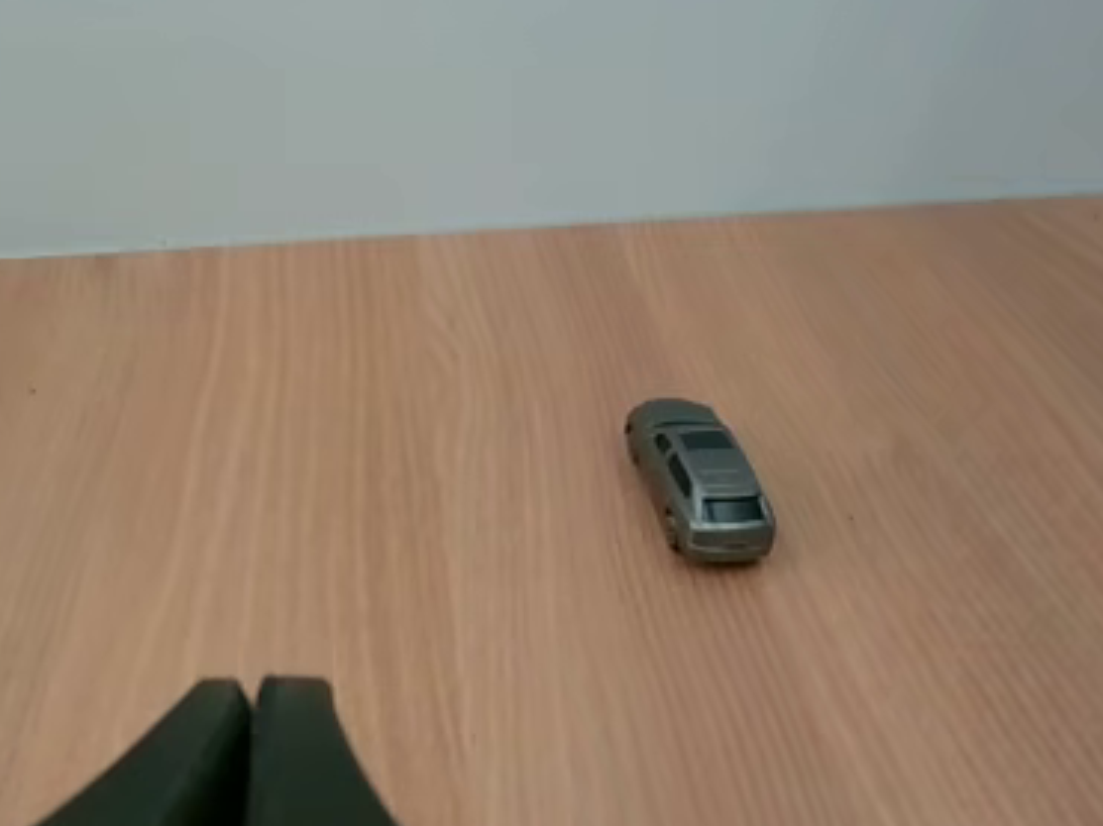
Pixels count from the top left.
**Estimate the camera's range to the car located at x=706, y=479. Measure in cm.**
31.3

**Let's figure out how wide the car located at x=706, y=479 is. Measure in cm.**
2.8

